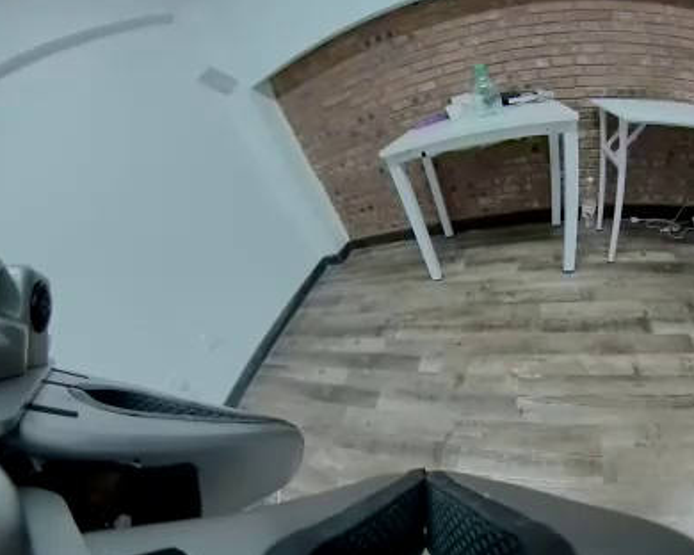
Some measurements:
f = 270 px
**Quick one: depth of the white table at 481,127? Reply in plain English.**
The distance from the camera to the white table at 481,127 is 91.9 cm.

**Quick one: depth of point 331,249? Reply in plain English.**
The distance from the camera to point 331,249 is 223.6 cm.

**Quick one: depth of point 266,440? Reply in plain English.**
The distance from the camera to point 266,440 is 8.9 cm.

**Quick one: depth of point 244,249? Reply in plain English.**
The distance from the camera to point 244,249 is 175.0 cm.

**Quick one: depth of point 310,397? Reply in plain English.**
The distance from the camera to point 310,397 is 125.3 cm.

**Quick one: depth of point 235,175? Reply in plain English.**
The distance from the camera to point 235,175 is 174.1 cm.

